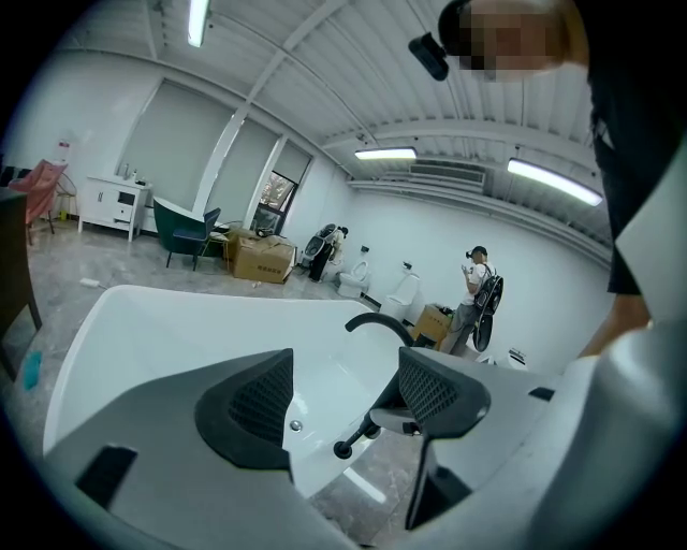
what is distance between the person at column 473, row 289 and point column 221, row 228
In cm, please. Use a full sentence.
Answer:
The distance from the person at column 473, row 289 to point column 221, row 228 is 345.5 cm.
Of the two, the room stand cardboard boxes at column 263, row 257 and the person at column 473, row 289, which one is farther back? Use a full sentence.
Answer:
Between the room stand cardboard boxes at column 263, row 257 and the person at column 473, row 289, the one lying at greater depth is the room stand cardboard boxes.
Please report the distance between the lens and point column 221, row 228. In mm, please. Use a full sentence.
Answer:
From the lens, point column 221, row 228 is about 2022 mm away.
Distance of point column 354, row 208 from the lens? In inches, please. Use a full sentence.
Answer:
The range from the camera to point column 354, row 208 is 164.4 in.
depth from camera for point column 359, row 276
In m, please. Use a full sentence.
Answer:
In this image, the depth of point column 359, row 276 is roughly 3.344 m.
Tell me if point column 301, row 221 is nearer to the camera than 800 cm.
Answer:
Yes.
